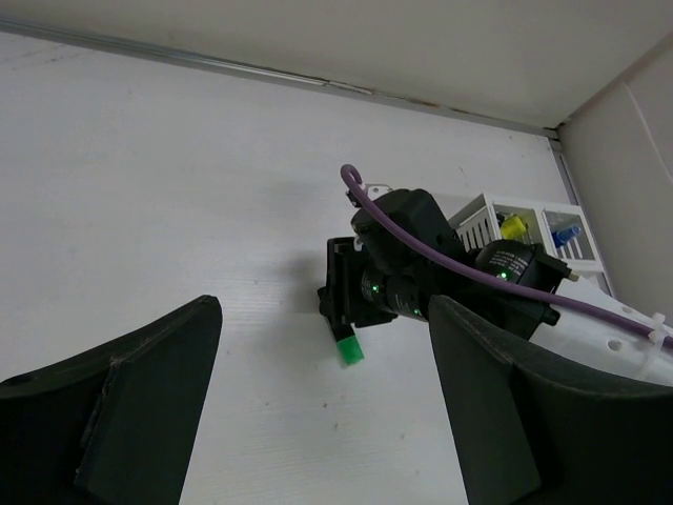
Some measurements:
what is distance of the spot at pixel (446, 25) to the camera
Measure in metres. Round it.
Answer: 0.64
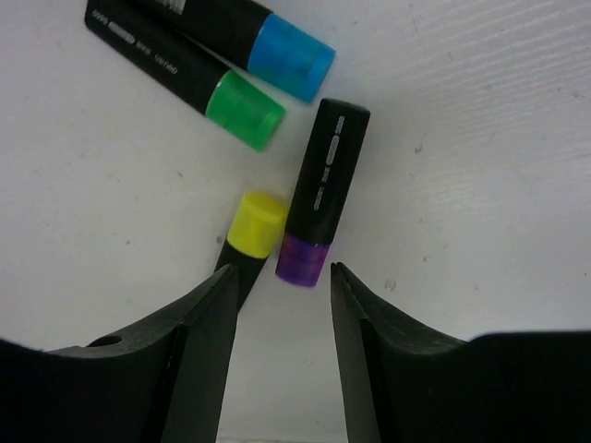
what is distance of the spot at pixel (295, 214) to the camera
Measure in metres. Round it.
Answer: 0.20
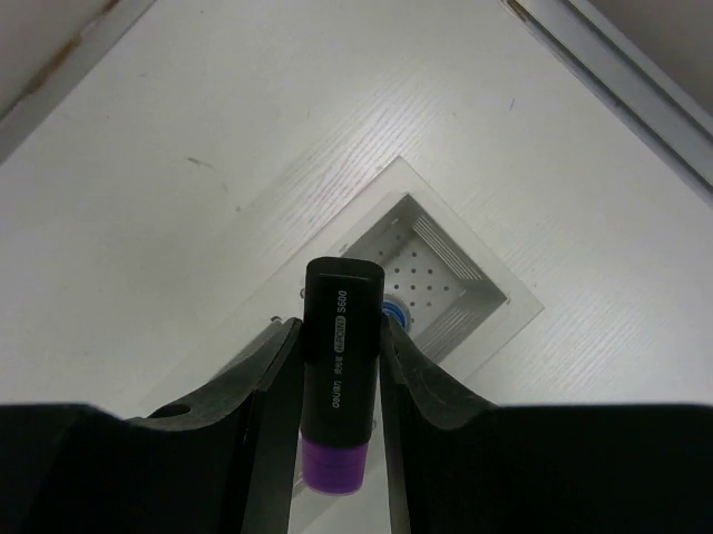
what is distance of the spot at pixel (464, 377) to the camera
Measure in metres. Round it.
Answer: 0.22
